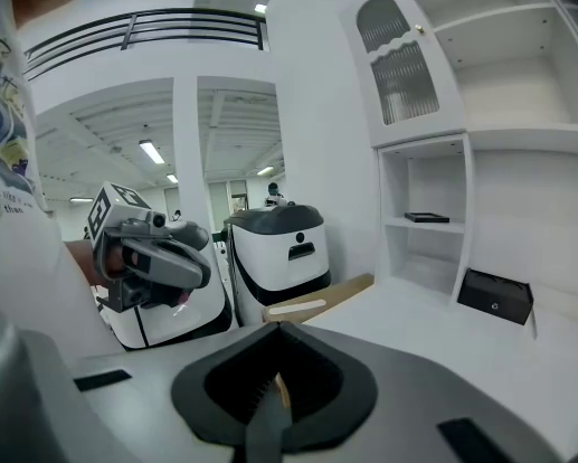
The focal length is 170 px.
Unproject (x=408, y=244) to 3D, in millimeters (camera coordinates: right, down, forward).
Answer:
(528, 50, 662)

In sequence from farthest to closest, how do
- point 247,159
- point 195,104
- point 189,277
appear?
point 247,159 → point 195,104 → point 189,277

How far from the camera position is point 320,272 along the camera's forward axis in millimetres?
921

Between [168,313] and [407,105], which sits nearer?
[407,105]

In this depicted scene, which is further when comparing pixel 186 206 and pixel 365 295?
pixel 186 206

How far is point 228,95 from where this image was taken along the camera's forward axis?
1622 mm

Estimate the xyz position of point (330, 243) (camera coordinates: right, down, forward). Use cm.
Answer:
(28.8, 8.0, 116.0)

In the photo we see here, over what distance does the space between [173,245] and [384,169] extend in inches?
23.63

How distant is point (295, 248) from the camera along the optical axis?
0.821m

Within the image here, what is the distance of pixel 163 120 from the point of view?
6.125 ft

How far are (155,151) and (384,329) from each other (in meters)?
3.467

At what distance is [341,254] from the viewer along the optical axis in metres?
1.075

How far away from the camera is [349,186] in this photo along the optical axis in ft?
3.056

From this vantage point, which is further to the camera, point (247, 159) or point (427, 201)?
point (247, 159)

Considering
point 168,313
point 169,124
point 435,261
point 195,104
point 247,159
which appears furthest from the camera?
point 247,159

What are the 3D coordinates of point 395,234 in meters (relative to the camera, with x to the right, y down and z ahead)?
(0.402, 0.006, 0.586)

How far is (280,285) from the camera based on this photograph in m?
0.787

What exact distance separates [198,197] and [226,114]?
5.422 feet

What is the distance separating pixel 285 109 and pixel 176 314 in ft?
5.515

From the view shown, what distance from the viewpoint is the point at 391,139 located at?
17.17 inches

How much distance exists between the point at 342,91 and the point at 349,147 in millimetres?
345

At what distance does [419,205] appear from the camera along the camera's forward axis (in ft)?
1.958

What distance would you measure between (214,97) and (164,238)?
217.2 cm
